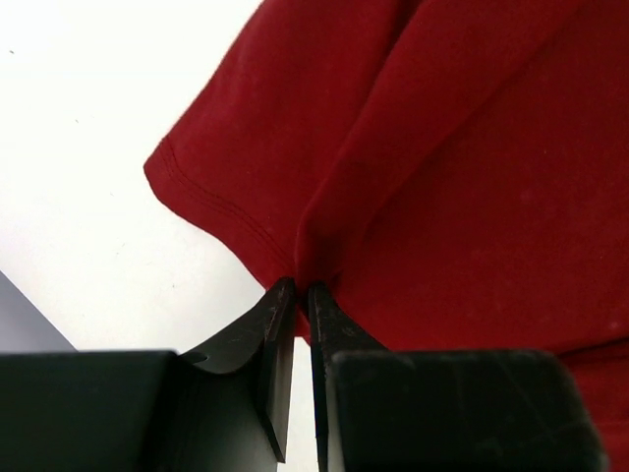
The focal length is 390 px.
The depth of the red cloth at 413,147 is 131 millimeters.
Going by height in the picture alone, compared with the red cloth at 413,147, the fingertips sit lower.
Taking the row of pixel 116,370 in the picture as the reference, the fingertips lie above it.
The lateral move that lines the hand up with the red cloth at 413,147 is 39 millimeters right.
